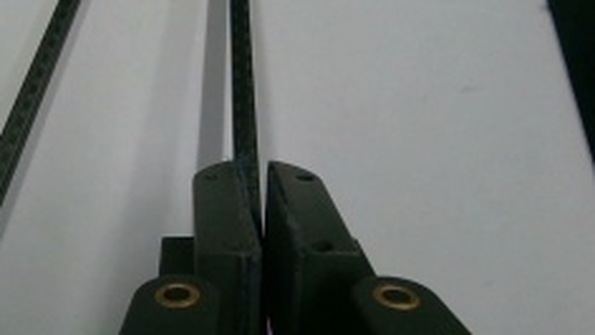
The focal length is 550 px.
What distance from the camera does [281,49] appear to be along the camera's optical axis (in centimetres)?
15.9

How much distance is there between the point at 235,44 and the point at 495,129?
0.250 ft

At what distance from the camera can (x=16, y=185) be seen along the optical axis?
0.124 m

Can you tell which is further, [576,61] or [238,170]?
[576,61]

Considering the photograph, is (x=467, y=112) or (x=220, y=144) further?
(x=467, y=112)

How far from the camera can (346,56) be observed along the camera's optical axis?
0.536ft

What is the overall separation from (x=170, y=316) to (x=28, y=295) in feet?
0.219

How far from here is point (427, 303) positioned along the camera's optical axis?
7.4 cm

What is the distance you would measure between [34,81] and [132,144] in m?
0.032

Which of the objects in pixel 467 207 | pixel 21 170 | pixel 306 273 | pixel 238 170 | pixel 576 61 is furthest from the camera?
pixel 576 61

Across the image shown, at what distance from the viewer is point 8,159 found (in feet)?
0.411

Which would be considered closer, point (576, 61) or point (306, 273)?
point (306, 273)

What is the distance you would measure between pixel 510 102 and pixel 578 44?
164 mm

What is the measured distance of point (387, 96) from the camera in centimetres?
16.0

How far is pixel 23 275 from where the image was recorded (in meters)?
0.116

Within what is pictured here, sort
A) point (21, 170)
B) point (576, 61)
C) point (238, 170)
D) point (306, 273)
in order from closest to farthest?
point (306, 273) → point (238, 170) → point (21, 170) → point (576, 61)

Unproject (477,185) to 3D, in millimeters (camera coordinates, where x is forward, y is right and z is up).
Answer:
(154, 46, -5)

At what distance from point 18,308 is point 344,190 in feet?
0.274

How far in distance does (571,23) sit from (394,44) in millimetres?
185

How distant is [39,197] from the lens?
0.124 meters

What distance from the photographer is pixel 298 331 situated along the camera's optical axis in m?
0.078

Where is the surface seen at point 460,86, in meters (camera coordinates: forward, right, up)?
(0.167, 0.045, 0.023)

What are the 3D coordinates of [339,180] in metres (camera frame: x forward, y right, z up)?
(0.145, 0.010, -0.003)
